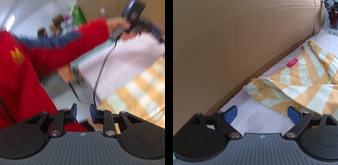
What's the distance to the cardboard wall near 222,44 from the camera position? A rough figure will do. 15 cm
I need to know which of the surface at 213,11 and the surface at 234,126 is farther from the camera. the surface at 234,126
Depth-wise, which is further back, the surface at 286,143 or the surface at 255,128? the surface at 255,128
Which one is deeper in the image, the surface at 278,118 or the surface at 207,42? the surface at 278,118
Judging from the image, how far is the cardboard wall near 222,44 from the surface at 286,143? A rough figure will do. 16 cm
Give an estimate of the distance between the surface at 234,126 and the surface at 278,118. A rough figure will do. 9 cm
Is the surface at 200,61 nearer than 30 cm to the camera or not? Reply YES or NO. YES
